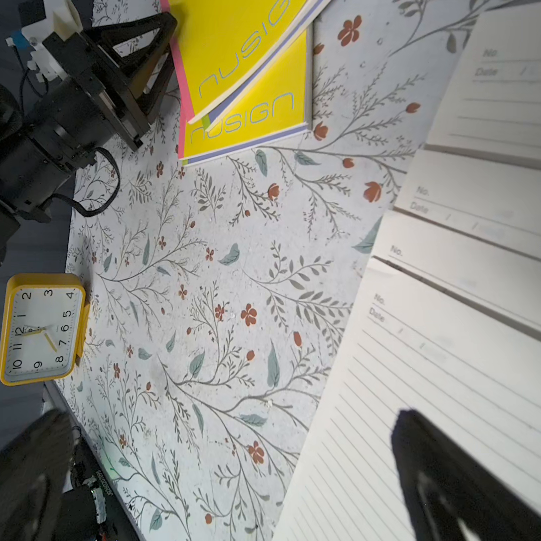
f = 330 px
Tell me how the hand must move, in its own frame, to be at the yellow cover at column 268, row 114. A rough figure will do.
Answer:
2 centimeters to the right; 5 centimeters up; 20 centimeters forward
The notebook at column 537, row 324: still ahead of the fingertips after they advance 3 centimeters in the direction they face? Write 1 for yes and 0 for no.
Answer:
1
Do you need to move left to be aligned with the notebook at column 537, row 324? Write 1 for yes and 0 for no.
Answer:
0
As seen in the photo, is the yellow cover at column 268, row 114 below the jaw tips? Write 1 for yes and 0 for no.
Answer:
0
